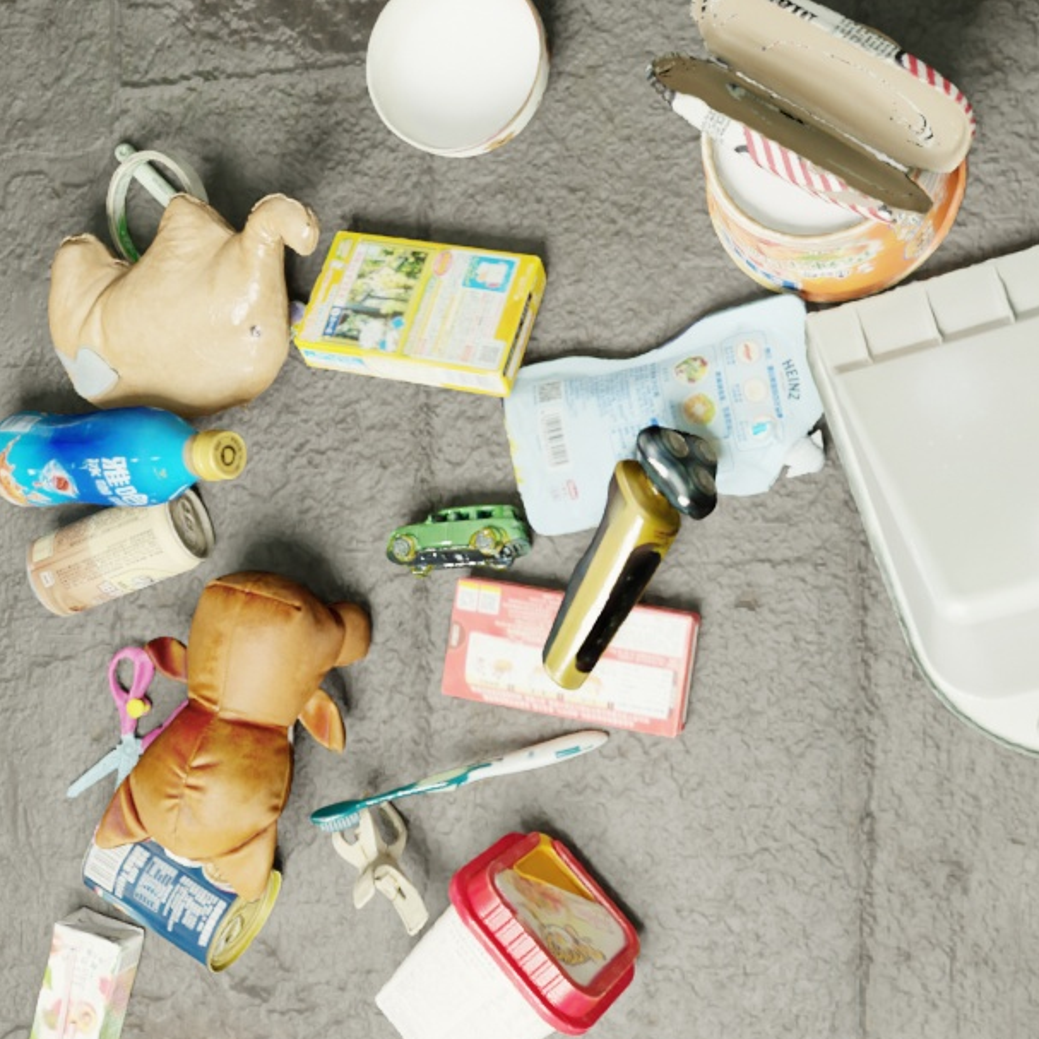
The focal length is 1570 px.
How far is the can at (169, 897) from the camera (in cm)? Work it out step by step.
Edges: (82, 876), (267, 919)
Physical size ~ 12.5 cm
Apparent size = sqrt((267 - 82)**2 + (919 - 876)**2) = 190 px
Distance from the camera = focal length * physical size / apparent size = 1570 * 12.5 / 190 = 103.3 cm
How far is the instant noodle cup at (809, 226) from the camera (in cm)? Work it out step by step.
Edges: (703, 192), (962, 210)
Physical size ~ 14.5 cm
Apparent size = sqrt((962 - 703)**2 + (210 - 192)**2) = 260 px
Distance from the camera = focal length * physical size / apparent size = 1570 * 14.5 / 260 = 87.6 cm
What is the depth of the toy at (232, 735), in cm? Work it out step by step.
Edges: (287, 578), (186, 859)
Physical size ~ 19.0 cm
Apparent size = sqrt((287 - 186)**2 + (859 - 578)**2) = 299 px
Distance from the camera = focal length * physical size / apparent size = 1570 * 19.0 / 299 = 99.8 cm
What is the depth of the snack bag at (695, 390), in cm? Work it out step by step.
Edges: (509, 454), (816, 386)
Physical size ~ 18.9 cm
Apparent size = sqrt((816 - 509)**2 + (454 - 386)**2) = 314 px
Distance from the camera = focal length * physical size / apparent size = 1570 * 18.9 / 314 = 94.5 cm
